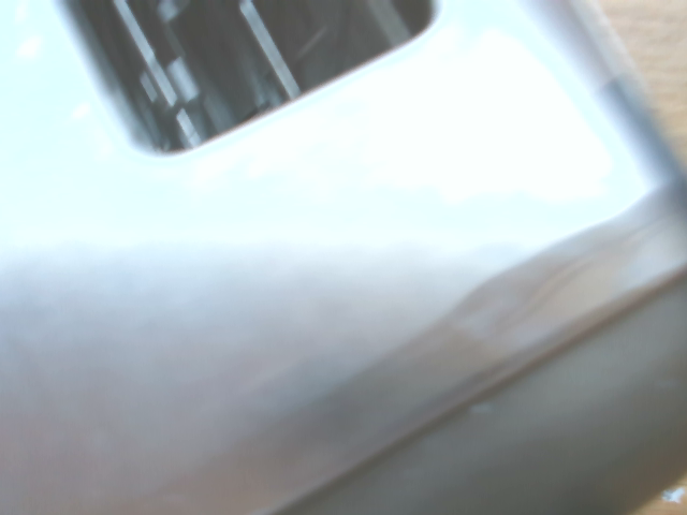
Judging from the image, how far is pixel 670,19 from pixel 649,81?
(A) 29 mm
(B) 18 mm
A
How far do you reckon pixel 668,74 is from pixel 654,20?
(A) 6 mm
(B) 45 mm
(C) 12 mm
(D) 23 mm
D
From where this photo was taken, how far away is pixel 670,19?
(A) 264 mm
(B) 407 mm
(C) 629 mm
A
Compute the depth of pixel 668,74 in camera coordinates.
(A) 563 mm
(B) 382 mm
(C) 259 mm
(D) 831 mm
C
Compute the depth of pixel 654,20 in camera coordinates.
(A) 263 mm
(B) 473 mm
A
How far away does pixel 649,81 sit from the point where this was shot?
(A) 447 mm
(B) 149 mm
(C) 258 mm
C
